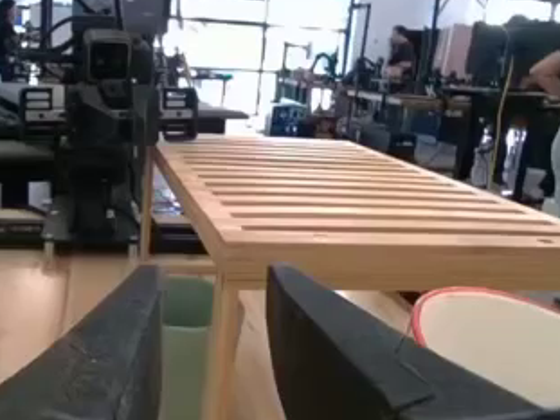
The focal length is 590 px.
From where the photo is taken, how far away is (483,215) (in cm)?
43.1

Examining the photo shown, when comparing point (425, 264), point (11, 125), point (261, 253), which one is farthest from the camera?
point (11, 125)

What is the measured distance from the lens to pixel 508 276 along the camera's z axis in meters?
0.379

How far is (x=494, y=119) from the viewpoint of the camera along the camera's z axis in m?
3.792

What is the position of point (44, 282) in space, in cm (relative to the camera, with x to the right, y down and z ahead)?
(-25.3, 7.9, 60.3)

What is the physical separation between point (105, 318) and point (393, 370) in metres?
0.038

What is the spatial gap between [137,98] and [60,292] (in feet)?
0.711

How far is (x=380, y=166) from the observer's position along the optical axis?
561 millimetres

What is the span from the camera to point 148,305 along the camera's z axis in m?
0.085

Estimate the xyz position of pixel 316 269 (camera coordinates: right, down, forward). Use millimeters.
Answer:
(18, 32, 333)

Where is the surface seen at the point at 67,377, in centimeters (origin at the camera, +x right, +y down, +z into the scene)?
(-2.3, 1.9, 6.2)

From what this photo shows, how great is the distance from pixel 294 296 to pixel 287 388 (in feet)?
0.049

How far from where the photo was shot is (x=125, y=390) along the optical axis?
62mm

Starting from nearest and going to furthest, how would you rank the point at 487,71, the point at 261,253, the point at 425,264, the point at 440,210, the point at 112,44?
the point at 261,253 → the point at 425,264 → the point at 440,210 → the point at 112,44 → the point at 487,71

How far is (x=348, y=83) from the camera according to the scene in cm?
469.5

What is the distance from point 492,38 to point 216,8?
1.987 meters

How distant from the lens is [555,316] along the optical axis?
20.5cm

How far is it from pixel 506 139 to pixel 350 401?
400.0cm

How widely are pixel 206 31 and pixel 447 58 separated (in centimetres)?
175.2

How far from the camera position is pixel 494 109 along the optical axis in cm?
379.5

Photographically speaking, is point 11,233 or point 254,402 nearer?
point 254,402

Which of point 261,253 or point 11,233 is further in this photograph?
point 11,233

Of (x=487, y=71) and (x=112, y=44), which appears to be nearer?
(x=112, y=44)
